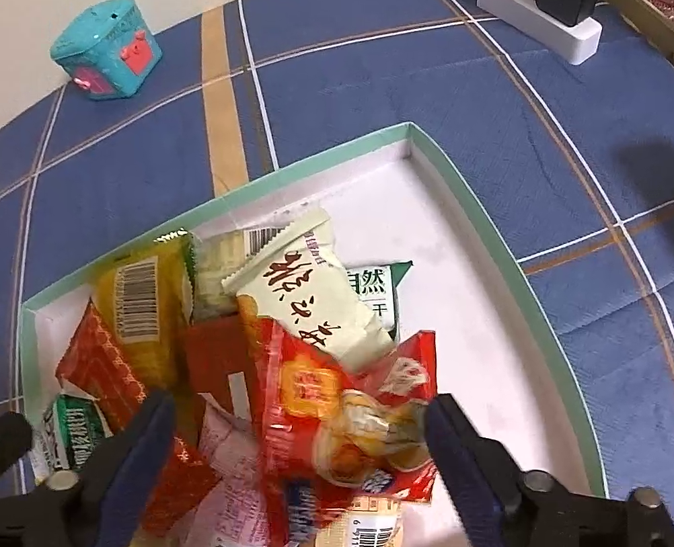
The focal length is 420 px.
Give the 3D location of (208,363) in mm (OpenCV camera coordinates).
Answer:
(-63, 45, 194)

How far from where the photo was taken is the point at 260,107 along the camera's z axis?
0.960ft

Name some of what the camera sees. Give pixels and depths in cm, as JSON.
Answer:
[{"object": "box", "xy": [511, 283], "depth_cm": 19.4}]

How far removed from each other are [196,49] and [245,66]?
8.3cm

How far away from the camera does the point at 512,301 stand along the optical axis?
0.645ft

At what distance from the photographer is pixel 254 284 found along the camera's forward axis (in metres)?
0.187

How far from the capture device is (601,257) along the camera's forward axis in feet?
0.690

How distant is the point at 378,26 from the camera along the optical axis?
31.6 centimetres

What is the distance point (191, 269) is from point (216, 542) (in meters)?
0.147

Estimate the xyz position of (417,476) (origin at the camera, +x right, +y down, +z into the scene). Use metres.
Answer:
(0.029, 0.069, 0.129)

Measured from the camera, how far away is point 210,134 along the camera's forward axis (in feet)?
0.954

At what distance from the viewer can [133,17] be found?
0.297m

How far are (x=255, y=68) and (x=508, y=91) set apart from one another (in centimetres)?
20.4

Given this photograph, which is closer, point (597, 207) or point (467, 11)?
point (597, 207)

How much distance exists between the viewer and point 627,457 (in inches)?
6.48

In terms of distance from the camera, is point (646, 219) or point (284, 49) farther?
point (284, 49)

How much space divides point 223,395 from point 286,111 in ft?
0.674

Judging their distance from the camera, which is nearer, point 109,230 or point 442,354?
point 442,354
